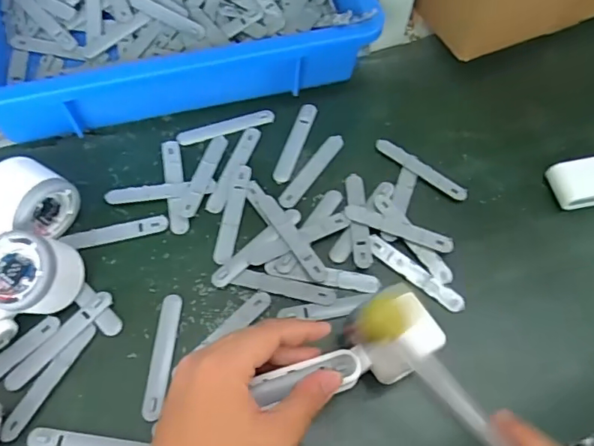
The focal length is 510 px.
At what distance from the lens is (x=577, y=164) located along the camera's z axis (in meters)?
0.471

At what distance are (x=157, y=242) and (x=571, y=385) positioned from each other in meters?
0.359

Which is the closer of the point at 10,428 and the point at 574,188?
the point at 10,428

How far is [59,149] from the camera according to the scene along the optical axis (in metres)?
0.479

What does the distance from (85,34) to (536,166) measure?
0.472 metres

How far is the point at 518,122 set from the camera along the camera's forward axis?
0.533m

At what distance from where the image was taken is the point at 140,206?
457mm

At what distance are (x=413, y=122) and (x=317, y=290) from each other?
0.692 feet

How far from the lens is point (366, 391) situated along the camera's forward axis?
0.387 m

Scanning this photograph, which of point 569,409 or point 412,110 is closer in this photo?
point 569,409

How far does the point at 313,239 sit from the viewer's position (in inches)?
17.25

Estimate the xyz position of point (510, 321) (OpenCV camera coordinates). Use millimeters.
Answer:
(181, 83, 435)

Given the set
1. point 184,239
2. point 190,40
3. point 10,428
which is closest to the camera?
point 10,428

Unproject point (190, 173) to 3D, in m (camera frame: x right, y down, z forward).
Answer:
(-0.097, -0.045, 0.471)

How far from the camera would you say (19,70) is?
1.683 feet

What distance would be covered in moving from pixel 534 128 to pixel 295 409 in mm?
386

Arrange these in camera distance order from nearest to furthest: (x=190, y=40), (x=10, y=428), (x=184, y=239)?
1. (x=10, y=428)
2. (x=184, y=239)
3. (x=190, y=40)

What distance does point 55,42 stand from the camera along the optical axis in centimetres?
52.5

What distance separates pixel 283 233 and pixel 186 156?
0.406ft

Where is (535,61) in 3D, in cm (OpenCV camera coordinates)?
(26.8, -18.2, 57.8)

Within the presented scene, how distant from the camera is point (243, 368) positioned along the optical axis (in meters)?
0.312

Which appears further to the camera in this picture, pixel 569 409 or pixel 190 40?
pixel 190 40

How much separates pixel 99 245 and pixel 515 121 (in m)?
0.425
